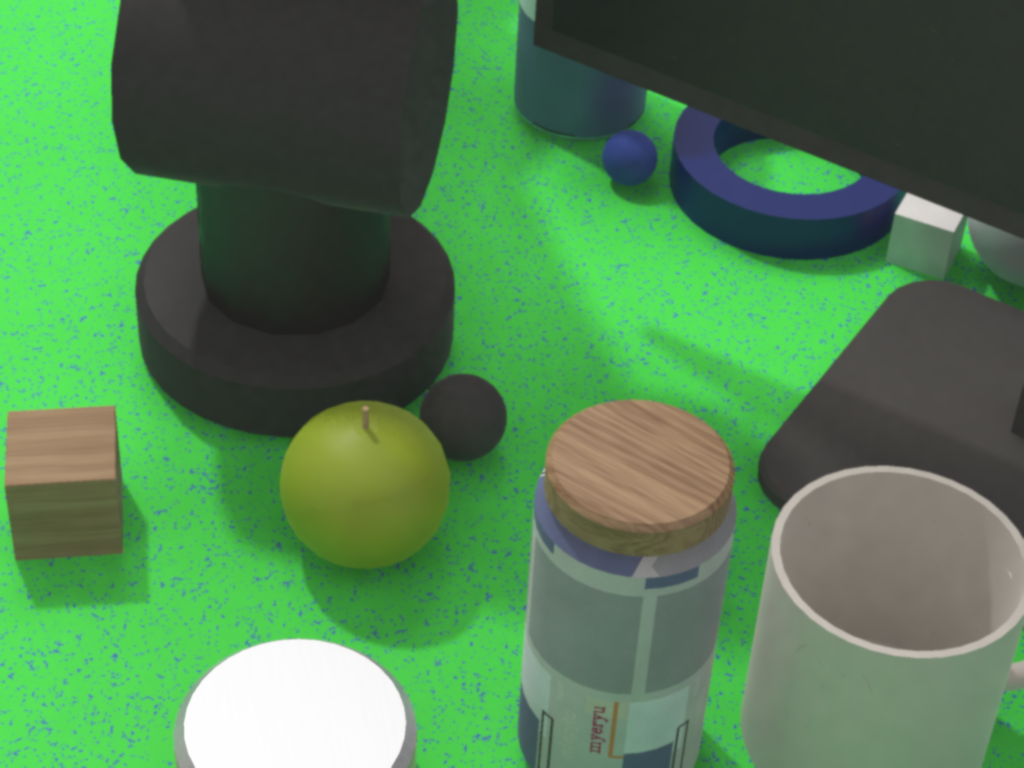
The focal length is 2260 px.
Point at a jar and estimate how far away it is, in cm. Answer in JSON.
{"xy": [625, 588], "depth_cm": 73.1}
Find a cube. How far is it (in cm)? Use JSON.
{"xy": [925, 236], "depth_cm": 103.6}
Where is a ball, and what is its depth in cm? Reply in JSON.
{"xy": [464, 416], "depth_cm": 91.8}
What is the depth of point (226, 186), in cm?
90.0
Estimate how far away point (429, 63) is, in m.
0.885
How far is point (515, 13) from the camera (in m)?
1.194
